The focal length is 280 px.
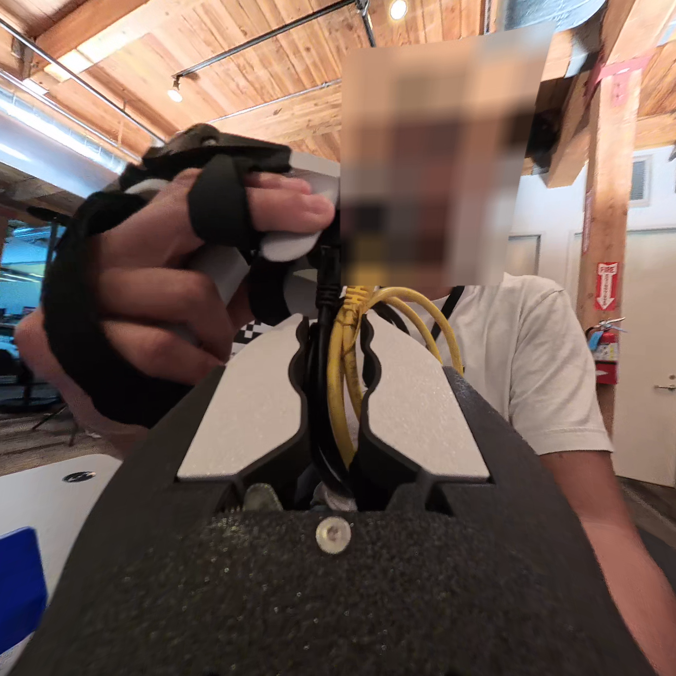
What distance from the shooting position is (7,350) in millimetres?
3642

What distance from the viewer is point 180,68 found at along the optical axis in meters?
2.726

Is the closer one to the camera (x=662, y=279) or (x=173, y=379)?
(x=173, y=379)

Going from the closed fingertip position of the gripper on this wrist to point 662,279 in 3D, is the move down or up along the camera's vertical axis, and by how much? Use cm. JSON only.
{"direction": "up", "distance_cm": 54.5}

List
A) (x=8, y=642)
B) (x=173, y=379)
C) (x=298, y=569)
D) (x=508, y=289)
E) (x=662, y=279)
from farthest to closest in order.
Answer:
(x=662, y=279) → (x=508, y=289) → (x=8, y=642) → (x=173, y=379) → (x=298, y=569)

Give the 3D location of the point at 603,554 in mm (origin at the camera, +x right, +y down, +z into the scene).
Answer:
(226, 184, 241)

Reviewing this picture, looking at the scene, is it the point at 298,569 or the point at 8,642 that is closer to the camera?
the point at 298,569

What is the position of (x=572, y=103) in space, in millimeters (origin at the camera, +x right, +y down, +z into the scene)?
(2056, -2059, 2489)

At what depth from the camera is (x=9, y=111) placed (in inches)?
94.42

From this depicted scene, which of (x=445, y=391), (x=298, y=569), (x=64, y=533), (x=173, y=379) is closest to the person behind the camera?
(x=298, y=569)

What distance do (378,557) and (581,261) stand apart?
8.710 ft

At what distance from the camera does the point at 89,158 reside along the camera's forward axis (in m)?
3.081

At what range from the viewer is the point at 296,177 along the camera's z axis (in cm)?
13.0

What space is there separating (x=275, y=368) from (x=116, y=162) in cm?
425.1

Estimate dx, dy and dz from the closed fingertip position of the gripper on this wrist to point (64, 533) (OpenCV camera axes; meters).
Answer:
(-0.290, 0.218, 0.159)

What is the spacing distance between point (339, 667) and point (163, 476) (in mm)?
47

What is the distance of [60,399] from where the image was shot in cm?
293.6

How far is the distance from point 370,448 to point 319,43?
3.459 metres

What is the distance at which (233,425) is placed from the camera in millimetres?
73

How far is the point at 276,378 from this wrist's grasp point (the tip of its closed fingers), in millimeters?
62

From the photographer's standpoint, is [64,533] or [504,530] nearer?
[504,530]

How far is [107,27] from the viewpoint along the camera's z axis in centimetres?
212.4

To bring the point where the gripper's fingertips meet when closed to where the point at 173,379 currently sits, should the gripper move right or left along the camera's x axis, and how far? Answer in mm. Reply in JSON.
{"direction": "left", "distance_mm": 65}

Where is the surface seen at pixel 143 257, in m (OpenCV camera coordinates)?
(-0.077, -0.032, 0.112)

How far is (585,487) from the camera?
28.4 centimetres

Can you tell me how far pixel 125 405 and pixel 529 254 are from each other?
12.975 ft

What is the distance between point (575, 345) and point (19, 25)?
15.130 ft
